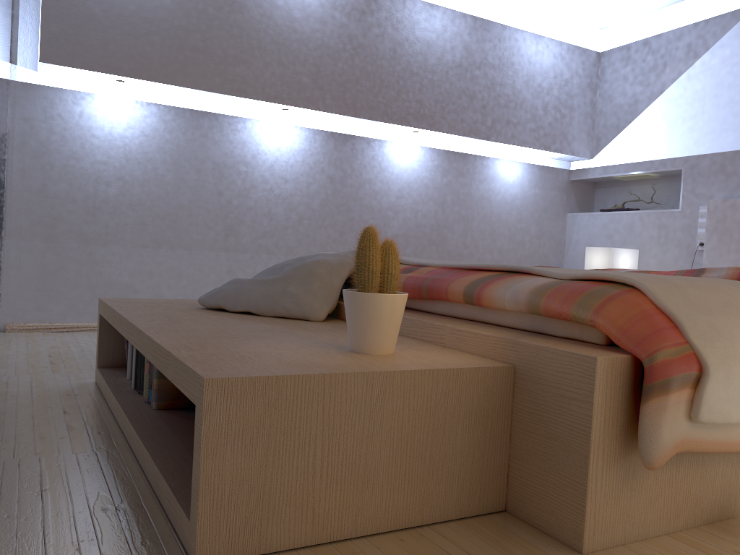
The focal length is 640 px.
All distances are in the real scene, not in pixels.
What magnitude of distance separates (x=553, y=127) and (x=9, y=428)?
4192mm

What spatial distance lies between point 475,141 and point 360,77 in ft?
3.33

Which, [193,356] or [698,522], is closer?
[193,356]

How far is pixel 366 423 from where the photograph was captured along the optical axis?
3.80 feet

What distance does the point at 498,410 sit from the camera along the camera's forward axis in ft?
4.29

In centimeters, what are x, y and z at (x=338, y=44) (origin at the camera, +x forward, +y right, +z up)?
(394, -19, 143)

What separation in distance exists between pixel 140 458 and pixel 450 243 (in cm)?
348

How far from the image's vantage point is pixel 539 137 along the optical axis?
476 centimetres

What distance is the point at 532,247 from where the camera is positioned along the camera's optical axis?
5.09 meters

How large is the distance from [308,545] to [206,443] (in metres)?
0.28

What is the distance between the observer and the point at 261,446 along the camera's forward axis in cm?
107

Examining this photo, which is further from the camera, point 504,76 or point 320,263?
point 504,76

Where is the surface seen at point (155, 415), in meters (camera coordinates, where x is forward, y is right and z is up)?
(1.71, -0.57, -0.37)

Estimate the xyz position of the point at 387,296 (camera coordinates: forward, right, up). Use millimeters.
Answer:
(1334, 37, -40)

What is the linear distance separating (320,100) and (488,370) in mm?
2956

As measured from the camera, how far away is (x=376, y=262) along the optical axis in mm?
1363

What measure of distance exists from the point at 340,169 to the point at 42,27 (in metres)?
1.85

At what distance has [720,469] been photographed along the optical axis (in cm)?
134

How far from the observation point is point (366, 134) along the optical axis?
432 centimetres

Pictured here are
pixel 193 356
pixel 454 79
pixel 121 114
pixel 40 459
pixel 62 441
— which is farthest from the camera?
pixel 454 79

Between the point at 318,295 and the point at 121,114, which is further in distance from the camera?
the point at 121,114

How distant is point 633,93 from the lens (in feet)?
15.5

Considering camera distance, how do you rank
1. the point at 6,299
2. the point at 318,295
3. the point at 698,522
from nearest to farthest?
the point at 698,522, the point at 318,295, the point at 6,299
